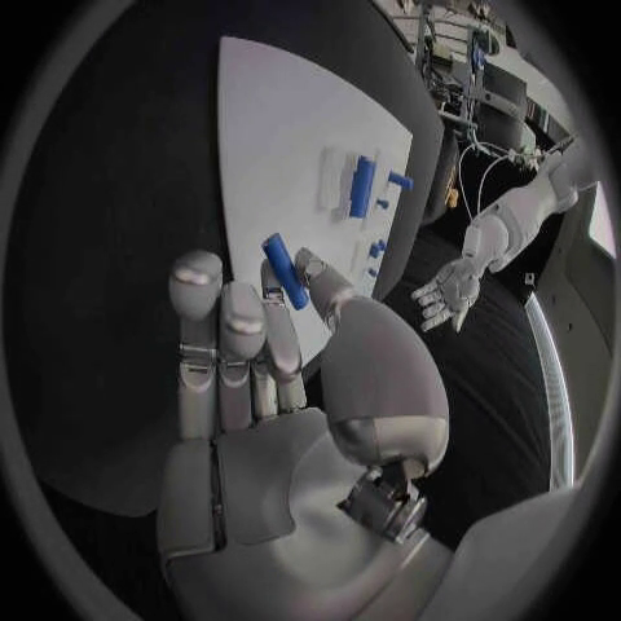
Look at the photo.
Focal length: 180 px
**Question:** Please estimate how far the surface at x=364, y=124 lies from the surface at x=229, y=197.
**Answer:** 18.6 centimetres

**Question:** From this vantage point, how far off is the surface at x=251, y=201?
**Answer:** 13.4 centimetres

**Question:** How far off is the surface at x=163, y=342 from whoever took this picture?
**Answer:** 13.4 centimetres

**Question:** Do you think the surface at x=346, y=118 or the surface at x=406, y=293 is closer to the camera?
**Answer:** The surface at x=346, y=118

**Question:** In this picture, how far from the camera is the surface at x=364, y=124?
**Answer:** 16.7 centimetres

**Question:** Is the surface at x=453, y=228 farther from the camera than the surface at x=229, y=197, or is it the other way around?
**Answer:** The surface at x=453, y=228

